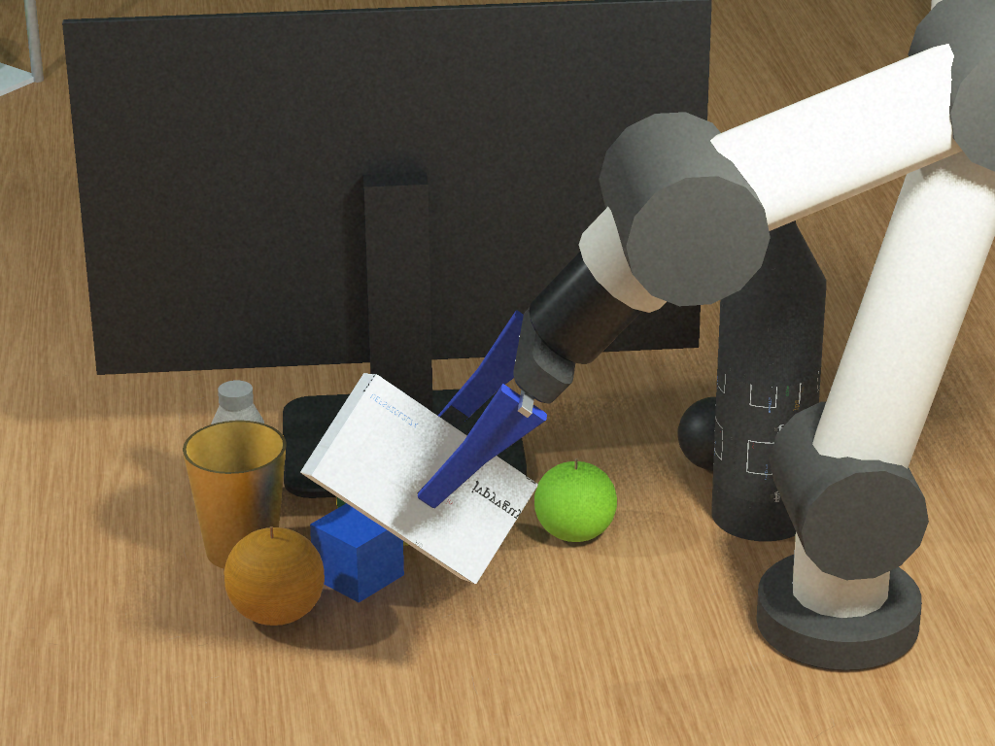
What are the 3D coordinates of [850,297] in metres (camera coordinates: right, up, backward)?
(0.362, 0.077, -2.581)

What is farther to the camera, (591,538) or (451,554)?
(591,538)

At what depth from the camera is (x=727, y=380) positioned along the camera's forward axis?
7.000 ft

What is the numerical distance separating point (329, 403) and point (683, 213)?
717 mm

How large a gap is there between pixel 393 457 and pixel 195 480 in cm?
25.3

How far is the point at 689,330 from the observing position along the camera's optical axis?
2.29m

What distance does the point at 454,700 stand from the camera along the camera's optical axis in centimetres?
199.4

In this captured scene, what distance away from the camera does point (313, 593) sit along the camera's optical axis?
2061mm

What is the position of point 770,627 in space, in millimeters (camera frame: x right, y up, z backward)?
(221, -206, -2043)

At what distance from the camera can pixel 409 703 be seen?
6.533 feet

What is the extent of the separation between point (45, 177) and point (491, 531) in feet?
3.54

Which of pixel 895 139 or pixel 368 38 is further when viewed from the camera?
pixel 368 38

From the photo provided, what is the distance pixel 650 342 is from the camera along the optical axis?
7.531 ft

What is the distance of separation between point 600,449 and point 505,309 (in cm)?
16.6

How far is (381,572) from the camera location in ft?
6.96

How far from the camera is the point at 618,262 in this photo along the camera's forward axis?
5.873ft

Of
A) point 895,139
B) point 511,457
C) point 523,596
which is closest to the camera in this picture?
point 895,139
